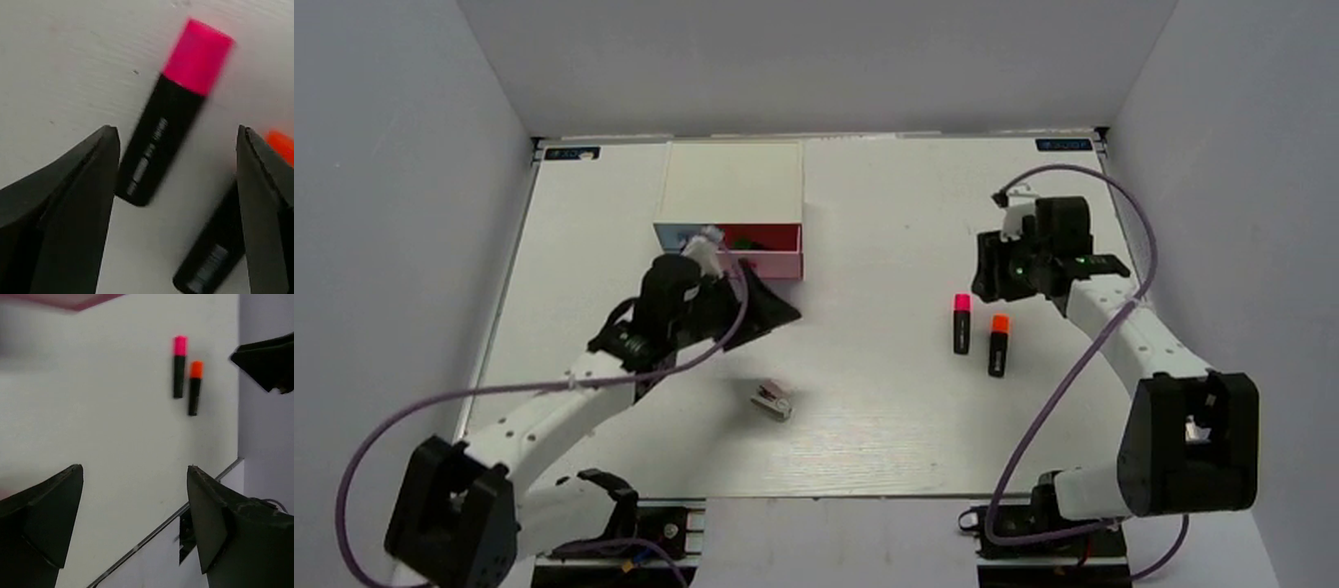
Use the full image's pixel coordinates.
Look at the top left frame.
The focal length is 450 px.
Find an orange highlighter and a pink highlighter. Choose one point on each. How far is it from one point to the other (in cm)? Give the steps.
Orange highlighter: at (216, 254), depth ≈ 24.1 cm
Pink highlighter: at (173, 128), depth ≈ 23.4 cm
Offset in the image plane ≈ 7.2 cm
Depth offset = 24.1 - 23.4 = 0.7 cm
Straight-line distance = sqrt(offset in the image plane^2 + depth offset^2) = sqrt(7.2^2 + 0.7^2) = 7.2 cm
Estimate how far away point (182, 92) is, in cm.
22.8
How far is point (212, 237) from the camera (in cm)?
24.0
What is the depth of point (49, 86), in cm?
25.3
